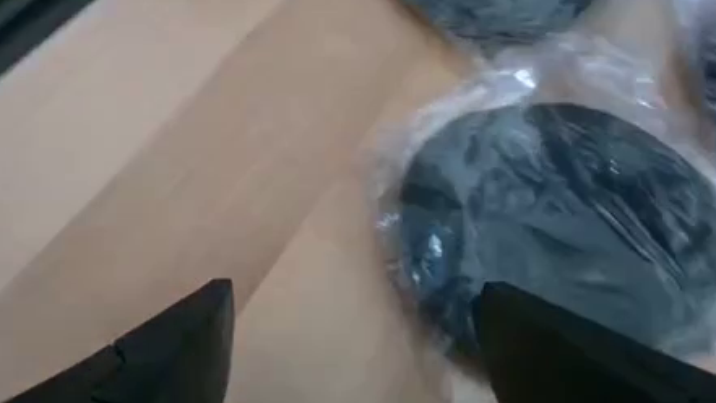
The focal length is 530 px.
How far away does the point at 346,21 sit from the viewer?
0.574 ft

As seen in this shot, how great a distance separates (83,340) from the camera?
115 mm

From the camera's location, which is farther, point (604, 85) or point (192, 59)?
point (604, 85)

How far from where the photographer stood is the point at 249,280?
130mm

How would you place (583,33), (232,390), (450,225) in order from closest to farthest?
(232,390), (450,225), (583,33)

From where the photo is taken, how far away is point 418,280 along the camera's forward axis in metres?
0.133

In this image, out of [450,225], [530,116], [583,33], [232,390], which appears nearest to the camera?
[232,390]

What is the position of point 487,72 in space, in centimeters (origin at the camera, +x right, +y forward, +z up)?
(4.0, 17.4, 4.1)

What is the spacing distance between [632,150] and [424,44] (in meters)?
0.070

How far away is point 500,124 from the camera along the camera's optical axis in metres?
0.161

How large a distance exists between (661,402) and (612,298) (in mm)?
83

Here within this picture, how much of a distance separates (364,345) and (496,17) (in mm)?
116

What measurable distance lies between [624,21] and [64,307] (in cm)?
20.4

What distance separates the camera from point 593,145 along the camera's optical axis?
163 millimetres

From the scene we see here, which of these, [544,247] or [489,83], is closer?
[544,247]

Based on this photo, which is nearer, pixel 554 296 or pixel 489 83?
pixel 554 296

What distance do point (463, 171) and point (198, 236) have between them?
2.88 inches

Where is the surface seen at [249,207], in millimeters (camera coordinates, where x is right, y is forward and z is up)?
(-29, 139, -2)

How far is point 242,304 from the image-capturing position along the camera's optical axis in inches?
5.00

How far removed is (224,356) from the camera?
0.095 m

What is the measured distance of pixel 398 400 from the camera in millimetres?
124

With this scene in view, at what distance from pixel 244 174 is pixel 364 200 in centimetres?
3.4

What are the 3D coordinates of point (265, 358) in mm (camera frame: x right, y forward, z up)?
(-22, 122, -37)
